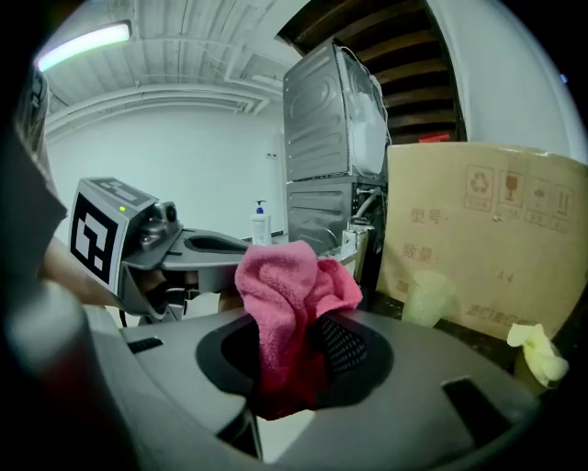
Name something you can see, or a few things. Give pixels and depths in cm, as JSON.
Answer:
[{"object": "crumpled pink cloth", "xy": [280, 290], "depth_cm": 8.9}]

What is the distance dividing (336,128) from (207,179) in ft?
6.315

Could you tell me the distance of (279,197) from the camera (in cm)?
246.0

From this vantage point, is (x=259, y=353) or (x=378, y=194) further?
(x=378, y=194)

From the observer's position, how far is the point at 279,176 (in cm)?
238.7

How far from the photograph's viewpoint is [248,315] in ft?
0.251

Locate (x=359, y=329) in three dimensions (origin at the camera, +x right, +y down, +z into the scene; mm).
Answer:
(35, 52, 62)

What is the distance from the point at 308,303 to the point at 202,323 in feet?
0.230

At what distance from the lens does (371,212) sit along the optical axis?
0.661 m

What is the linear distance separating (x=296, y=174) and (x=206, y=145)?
1.779m

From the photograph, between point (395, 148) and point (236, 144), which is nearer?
point (395, 148)

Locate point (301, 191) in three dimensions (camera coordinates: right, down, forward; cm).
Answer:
(4.1, -24.8, 81.2)

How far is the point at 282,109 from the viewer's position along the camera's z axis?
6.577ft

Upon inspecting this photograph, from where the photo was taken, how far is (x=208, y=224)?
6.141ft

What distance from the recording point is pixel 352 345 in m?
0.062

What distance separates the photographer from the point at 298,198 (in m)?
0.849

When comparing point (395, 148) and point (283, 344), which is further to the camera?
point (395, 148)

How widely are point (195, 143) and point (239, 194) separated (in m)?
1.014
